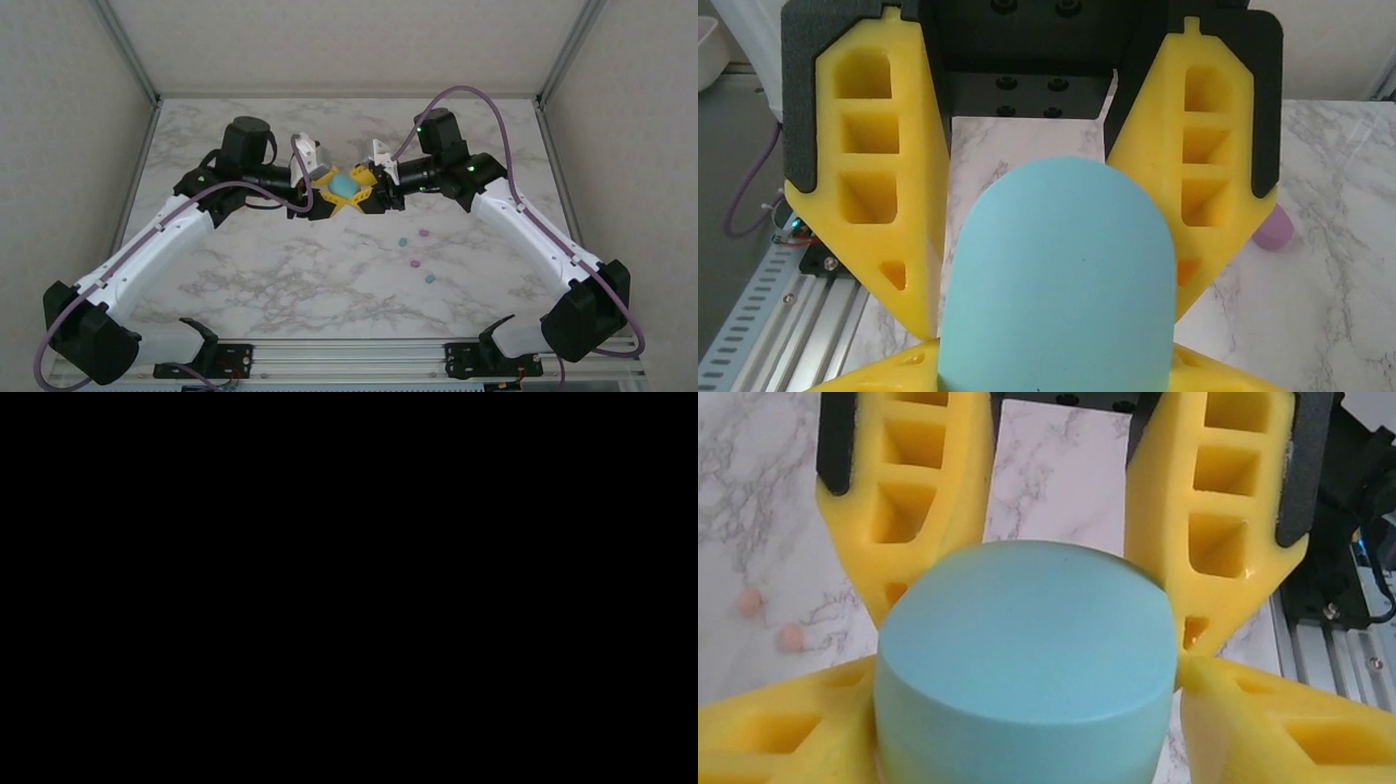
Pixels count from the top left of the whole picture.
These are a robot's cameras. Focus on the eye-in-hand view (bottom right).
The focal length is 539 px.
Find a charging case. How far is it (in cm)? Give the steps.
Position in the image: (1028, 643)
Edges: (875, 694), (1172, 694)
Size in the image = 1172 − 875 = 297 px
Physical size ≈ 3.6 cm
Distance = focal length × physical size ÷ size in the image = 539 × 3.6 ÷ 297 = 6.5 cm
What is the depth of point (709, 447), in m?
0.517
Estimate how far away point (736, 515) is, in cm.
46.9
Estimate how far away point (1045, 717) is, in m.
0.055
